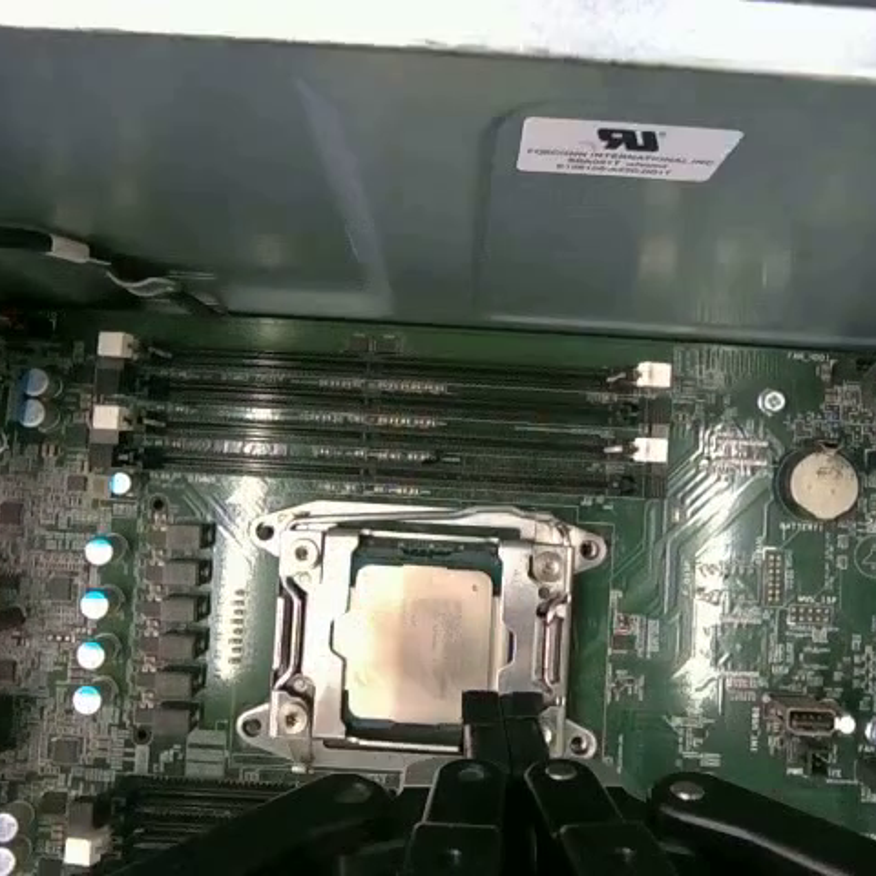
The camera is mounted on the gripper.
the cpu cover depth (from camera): 20cm
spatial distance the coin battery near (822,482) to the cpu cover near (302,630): 15cm
